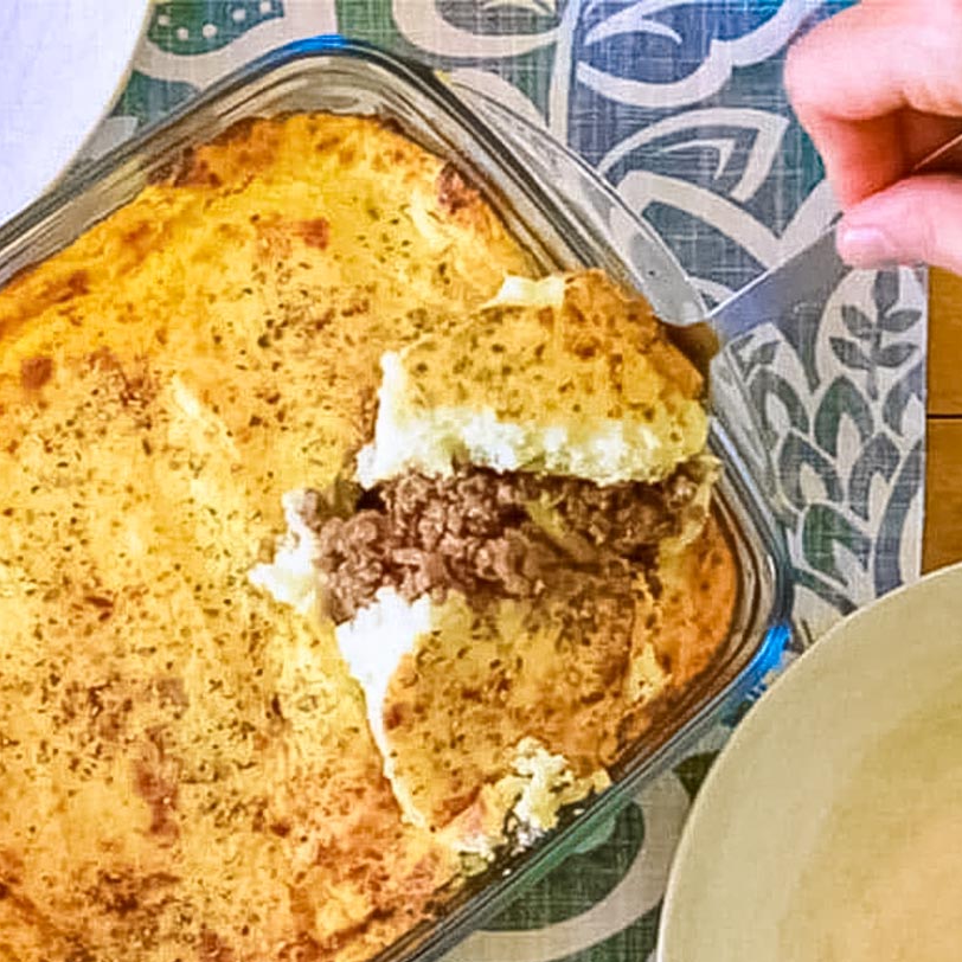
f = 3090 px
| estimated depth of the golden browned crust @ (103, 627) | 0.98 m |
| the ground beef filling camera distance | 0.94 m |
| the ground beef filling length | 0.11 m |
